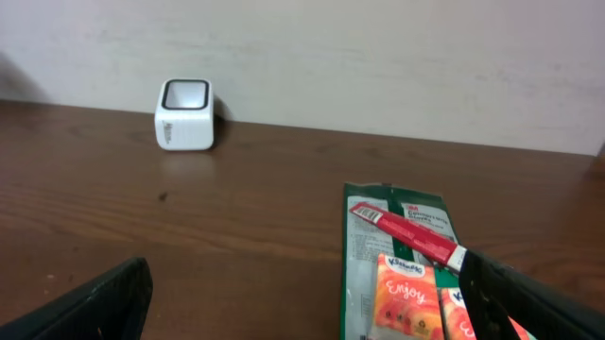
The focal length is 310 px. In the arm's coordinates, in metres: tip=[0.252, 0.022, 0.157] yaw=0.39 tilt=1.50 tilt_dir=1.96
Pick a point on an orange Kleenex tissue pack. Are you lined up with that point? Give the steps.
Orange Kleenex tissue pack: pixel (406, 319)
Where the gripper would land if lowered vertically: below the image
Error right in the image: about 0.086 m
Error up in the image: about 0.077 m
Image right, in the arm's axes = (cos(yaw), sin(yaw)) = (cos(0.39), sin(0.39)) = (0.925, 0.380)
Image up, in the arm's axes = (-sin(yaw), cos(yaw)) = (-0.380, 0.925)
Move = error right * image right + error up * image up = 0.086 * (0.925, 0.380) + 0.077 * (-0.380, 0.925) = (0.050, 0.104) m
Goal = tip + move = (0.252, 0.022) + (0.050, 0.104) = (0.302, 0.126) m
Length of the move = sqrt(0.050^2 + 0.104^2) = 0.115 m
Lined up (within 0.02 m)? 0.115 >= 0.02, so no
